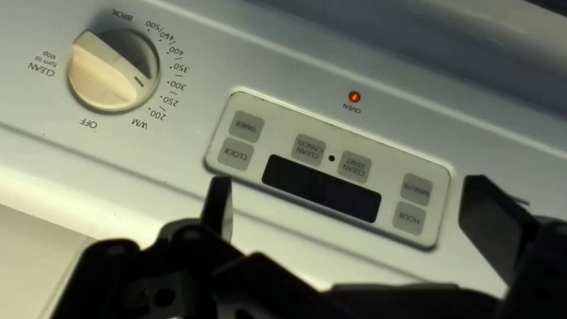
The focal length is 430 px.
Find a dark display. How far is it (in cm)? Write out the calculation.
Position in the image: (322, 188)
Edges: (265, 167), (378, 209)
Span in the image = sqrt((378 - 265)^2 + (209 - 167)^2) = 121 px
Real span ≈ 7.1 cm
Distance = focal length * real span / span in the image = 430 * 7.1 / 121 = 25.2 cm
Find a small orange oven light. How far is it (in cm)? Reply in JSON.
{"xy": [354, 96], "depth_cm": 26.9}
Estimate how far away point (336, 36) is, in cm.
28.1
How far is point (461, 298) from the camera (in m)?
0.092
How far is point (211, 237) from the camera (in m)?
0.114
